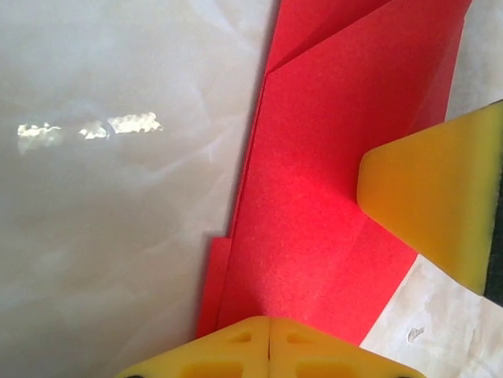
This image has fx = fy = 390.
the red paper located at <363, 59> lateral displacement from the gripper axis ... 1.0 inches to the right.
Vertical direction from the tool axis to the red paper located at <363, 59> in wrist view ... Up.
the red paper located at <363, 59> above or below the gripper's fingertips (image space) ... Above.
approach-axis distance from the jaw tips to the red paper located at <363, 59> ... 1.8 inches.
